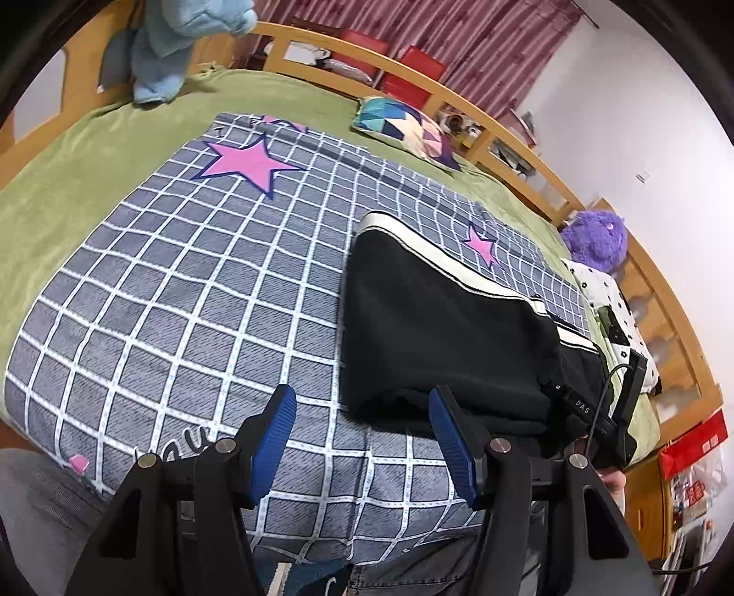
- how far is the checked blanket @ (x=183, y=298) from the purple plush @ (x=596, y=239) in real life
1. 97 cm
2. 160 cm
3. 263 cm
- 2. 160 cm
- Please verify whether the lens is less than 30 cm from the patterned pillow @ (x=404, y=123).
1. Yes
2. No
- 2. No
- Can you tell how far the purple plush @ (x=596, y=239) is from the camera?
1. 101 cm
2. 48 cm
- 1. 101 cm
- What depth would a depth sensor at the camera report for the checked blanket @ (x=183, y=298)?
1. 21 cm
2. 36 cm
- 1. 21 cm
